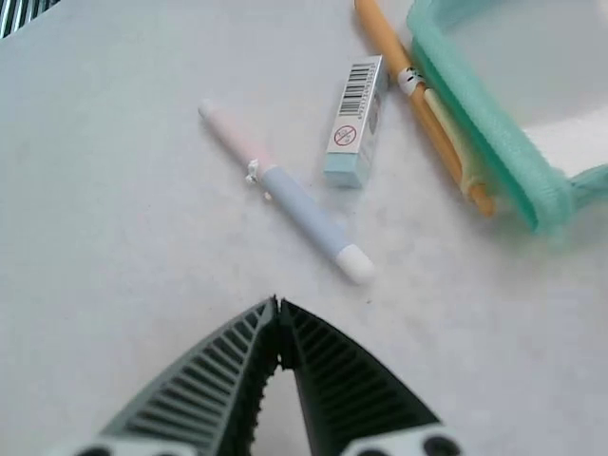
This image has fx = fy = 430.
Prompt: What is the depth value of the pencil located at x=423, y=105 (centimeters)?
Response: 19.0 centimeters.

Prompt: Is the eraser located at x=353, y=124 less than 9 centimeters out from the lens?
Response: No.

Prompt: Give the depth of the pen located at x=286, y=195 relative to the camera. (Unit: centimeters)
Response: 19.5 centimeters.

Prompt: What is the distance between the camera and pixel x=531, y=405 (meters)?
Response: 0.143 meters.

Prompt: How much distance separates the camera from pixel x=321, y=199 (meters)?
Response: 0.199 meters.

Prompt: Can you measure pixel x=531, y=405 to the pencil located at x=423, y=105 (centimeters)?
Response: 12.4 centimeters.

